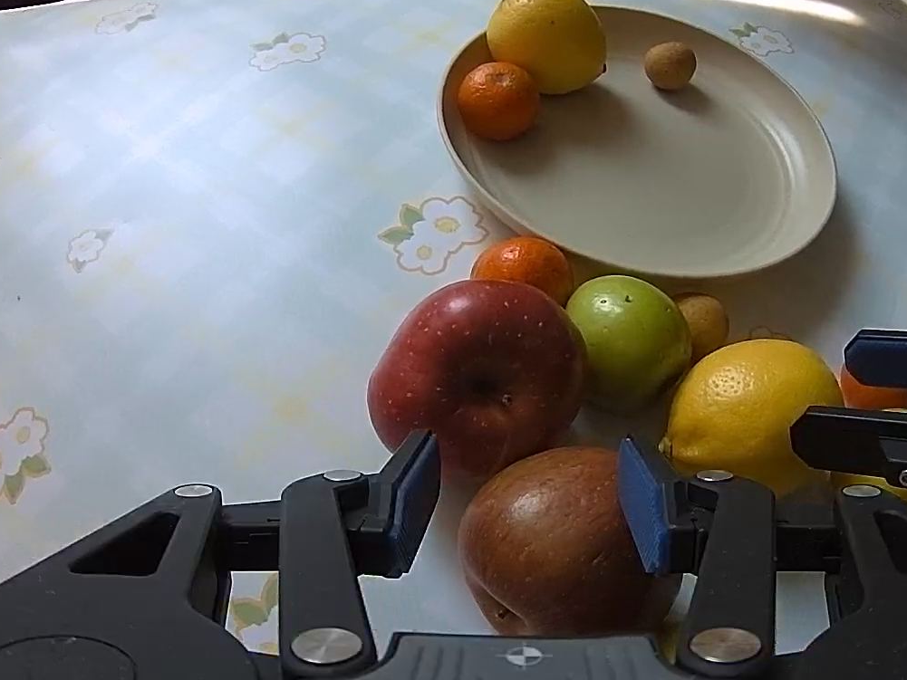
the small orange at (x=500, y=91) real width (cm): 3.8
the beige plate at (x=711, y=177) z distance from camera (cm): 32.5
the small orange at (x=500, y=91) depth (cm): 30.0
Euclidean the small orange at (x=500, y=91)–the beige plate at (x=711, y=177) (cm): 11.2
